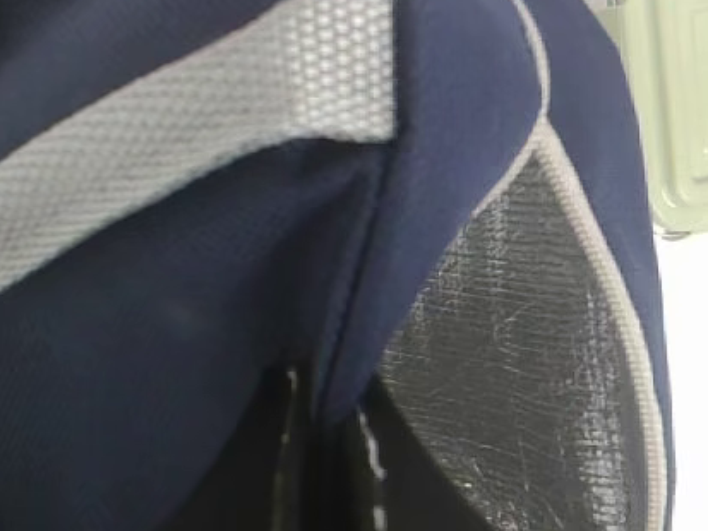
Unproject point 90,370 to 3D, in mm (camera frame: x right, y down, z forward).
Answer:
(-36, 14, 114)

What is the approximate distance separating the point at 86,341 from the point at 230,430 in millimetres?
23

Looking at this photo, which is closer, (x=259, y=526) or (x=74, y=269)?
(x=259, y=526)

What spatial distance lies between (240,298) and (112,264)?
1.7 cm

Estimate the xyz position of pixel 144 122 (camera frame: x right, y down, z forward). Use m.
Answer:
(-0.024, -0.016, 0.095)

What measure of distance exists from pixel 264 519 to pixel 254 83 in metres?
0.045

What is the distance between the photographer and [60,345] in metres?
0.113

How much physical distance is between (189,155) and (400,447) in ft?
0.132

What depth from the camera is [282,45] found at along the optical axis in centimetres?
8.9

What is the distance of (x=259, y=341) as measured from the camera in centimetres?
11.0

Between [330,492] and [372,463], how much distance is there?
11mm

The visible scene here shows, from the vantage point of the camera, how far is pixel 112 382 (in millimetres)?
114

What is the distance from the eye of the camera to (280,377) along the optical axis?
11.0 cm

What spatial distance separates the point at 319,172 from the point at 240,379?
0.108 ft

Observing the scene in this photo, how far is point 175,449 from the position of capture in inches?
4.59

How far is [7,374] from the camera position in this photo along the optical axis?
0.376ft

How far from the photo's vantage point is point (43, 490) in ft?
0.394

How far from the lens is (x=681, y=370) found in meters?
0.455

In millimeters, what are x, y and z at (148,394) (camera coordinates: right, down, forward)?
(-28, 18, 114)
